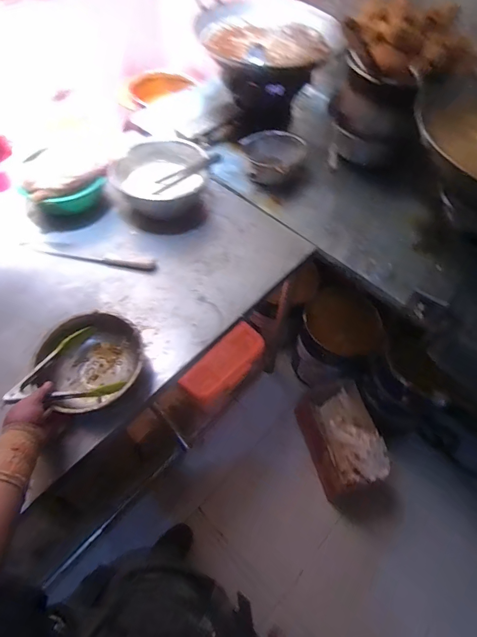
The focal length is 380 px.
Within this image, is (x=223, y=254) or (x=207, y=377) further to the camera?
(x=207, y=377)

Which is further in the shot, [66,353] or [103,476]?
[103,476]

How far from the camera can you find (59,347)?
804 mm

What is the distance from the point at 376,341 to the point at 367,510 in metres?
0.64

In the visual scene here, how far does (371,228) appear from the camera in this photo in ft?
3.86

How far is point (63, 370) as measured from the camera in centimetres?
83.5

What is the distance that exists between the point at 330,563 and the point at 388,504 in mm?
304

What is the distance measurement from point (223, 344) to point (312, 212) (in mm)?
584

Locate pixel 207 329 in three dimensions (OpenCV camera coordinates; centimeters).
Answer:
(-7.5, 2.8, 91.6)

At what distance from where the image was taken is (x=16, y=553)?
1227 mm

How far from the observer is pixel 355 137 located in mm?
1208

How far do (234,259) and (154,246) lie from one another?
8.90 inches

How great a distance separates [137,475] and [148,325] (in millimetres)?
753

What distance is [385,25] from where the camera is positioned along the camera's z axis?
1.06m

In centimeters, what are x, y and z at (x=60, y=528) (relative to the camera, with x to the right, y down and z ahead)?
(-61.0, 72.1, 129.3)

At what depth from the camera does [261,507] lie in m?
1.53

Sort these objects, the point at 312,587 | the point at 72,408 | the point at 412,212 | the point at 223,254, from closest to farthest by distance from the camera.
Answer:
the point at 72,408, the point at 223,254, the point at 412,212, the point at 312,587

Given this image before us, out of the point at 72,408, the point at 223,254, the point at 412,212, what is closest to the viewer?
the point at 72,408

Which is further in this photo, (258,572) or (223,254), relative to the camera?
(258,572)

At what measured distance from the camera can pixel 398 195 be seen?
3.995 ft

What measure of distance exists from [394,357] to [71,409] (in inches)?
47.38

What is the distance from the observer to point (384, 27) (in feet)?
3.47

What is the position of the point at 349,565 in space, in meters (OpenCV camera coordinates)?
(0.407, 0.903, 1.379)
